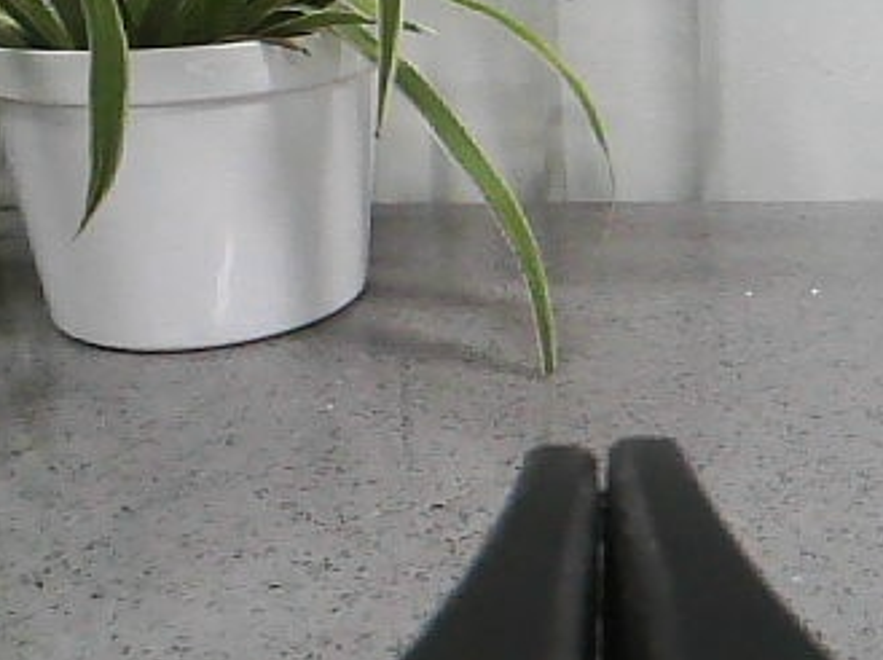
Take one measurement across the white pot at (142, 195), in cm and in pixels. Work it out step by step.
Real size ~ 14.7 cm
Endpoints: (17, 198), (371, 190)
Size in the image = sqrt((371 - 17)**2 + (198 - 190)**2) = 354 px
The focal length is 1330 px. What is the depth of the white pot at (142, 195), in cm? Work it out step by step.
Depth = focal length * real size / size in the image = 1330 * 14.7 / 354 = 55.2 cm
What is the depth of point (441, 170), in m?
0.782
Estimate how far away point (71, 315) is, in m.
0.571
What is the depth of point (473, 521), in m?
0.417
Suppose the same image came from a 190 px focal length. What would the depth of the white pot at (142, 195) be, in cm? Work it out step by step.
Depth = focal length * real size / size in the image = 190 * 14.7 / 354 = 7.9 cm
